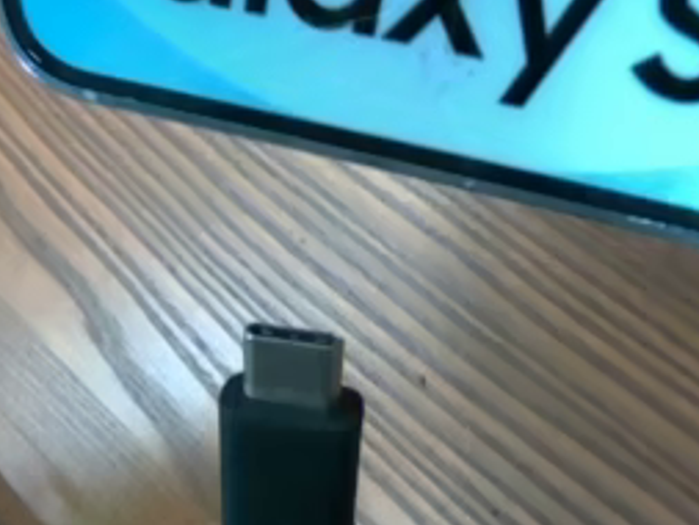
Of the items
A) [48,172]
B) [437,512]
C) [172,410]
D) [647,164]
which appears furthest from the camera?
[48,172]

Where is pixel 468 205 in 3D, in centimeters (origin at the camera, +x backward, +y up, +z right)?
(-26.6, 1.6, 3.4)

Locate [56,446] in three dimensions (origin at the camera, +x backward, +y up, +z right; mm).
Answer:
(-353, -75, -119)

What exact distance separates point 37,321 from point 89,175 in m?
0.066

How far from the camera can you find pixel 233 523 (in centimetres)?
8.4

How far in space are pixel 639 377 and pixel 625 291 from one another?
0.023m

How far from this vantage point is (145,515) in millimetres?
326

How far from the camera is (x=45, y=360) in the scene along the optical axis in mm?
359

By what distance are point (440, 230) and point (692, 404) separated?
0.084 m

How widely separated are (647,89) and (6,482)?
14.44 inches

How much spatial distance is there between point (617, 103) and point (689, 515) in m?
0.199

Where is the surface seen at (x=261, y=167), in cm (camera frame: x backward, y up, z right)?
(-30.6, 3.2, -3.1)

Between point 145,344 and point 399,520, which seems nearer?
point 399,520

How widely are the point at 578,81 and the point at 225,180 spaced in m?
0.262

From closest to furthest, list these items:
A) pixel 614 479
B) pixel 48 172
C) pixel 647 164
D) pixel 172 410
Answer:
pixel 647 164 < pixel 614 479 < pixel 172 410 < pixel 48 172

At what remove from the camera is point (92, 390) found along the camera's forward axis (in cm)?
34.4

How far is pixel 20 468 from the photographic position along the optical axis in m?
0.365

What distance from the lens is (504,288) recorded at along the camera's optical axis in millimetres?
259

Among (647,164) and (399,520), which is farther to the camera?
(399,520)

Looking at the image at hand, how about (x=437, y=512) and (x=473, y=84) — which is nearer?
(x=473, y=84)

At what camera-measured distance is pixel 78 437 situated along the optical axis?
347mm

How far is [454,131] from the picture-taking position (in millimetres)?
62

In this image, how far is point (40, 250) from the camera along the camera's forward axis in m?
0.364
